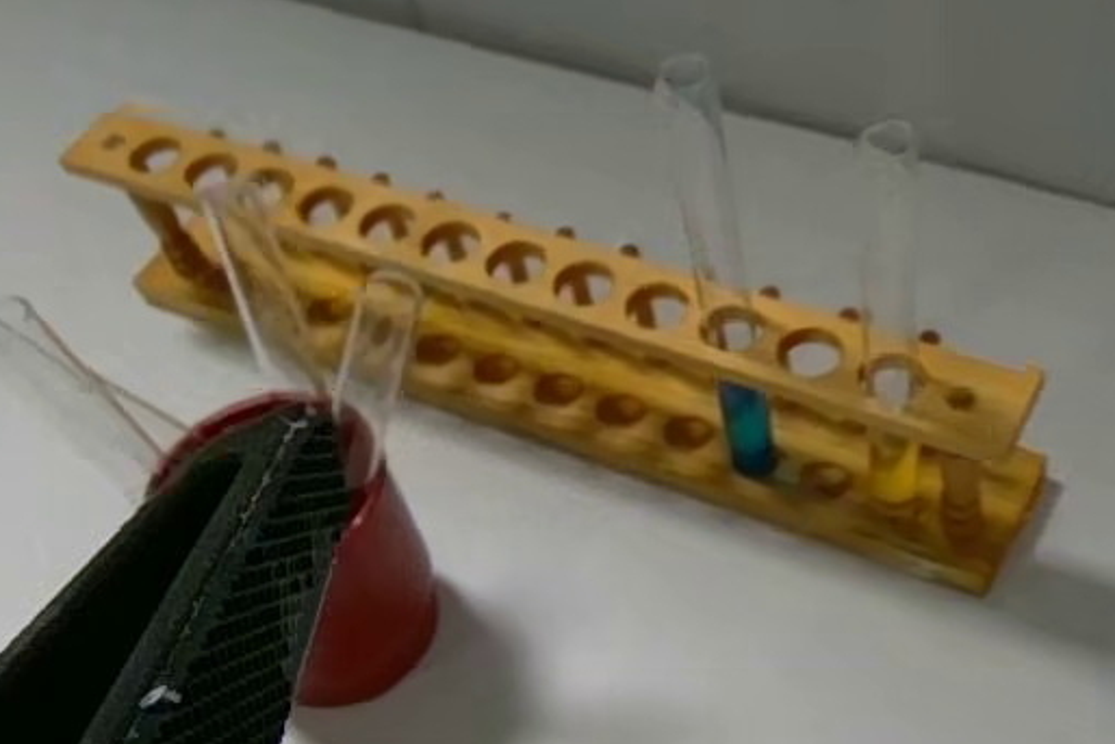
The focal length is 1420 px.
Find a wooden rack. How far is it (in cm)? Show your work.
Pixel: (588, 398)
Edge pixels: (64, 154), (1039, 493)
Span in the image = √((1039 − 64)² + (493 − 154)²) = 1032 px
Physical span ≈ 41.3 cm
Depth = focal length × physical span ÷ span in the image = 1420 × 41.3 ÷ 1032 = 56.8 cm
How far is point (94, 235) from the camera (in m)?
0.682
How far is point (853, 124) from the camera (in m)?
0.672
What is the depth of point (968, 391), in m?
0.456
